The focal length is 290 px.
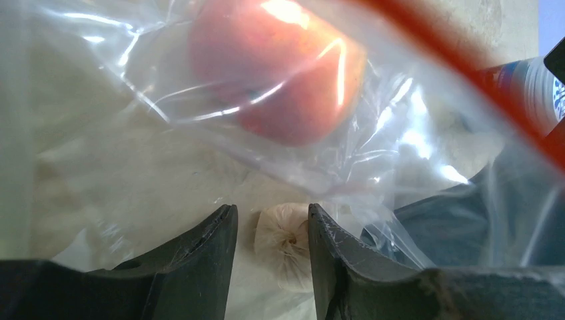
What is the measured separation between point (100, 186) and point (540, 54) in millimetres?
515

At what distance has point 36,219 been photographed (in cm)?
11.7

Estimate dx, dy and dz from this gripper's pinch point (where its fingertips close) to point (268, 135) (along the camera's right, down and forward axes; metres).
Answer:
(-0.003, -0.040, 0.023)

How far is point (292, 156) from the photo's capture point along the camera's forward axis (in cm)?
18.1

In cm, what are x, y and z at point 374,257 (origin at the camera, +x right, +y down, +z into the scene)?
(2.5, 2.7, 8.1)

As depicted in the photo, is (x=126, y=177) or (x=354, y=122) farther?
(x=354, y=122)

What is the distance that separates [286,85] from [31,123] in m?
0.123

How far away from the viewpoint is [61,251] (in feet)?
0.399

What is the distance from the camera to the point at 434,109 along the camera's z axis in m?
0.260

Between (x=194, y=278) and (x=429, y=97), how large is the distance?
25.1 centimetres

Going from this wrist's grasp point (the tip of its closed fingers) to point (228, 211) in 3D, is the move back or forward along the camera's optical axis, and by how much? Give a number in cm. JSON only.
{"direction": "back", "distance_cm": 2.3}

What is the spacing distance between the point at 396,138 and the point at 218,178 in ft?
0.495

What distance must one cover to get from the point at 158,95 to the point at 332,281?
0.116 m

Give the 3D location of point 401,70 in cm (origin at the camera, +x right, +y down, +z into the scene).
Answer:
(9.4, -7.6, 23.3)

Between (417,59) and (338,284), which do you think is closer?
(338,284)

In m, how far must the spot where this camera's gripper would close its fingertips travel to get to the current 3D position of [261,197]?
0.024

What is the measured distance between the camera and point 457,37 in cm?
27.5

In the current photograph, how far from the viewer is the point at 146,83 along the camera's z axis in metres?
0.135

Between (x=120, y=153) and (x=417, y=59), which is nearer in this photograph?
(x=120, y=153)

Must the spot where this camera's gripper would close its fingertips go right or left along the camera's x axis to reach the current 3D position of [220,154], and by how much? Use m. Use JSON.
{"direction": "left", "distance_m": 0.029}

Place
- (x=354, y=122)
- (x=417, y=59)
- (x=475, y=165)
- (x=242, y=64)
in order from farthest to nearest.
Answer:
1. (x=475, y=165)
2. (x=417, y=59)
3. (x=354, y=122)
4. (x=242, y=64)

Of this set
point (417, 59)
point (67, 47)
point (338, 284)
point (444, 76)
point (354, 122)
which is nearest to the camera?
point (338, 284)

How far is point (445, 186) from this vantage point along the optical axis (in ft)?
0.885

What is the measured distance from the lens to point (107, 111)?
0.128m

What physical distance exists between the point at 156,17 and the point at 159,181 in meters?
0.079

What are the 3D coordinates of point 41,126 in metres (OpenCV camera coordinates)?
(-0.100, -0.015, 0.116)

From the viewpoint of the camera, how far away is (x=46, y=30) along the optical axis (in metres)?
0.115
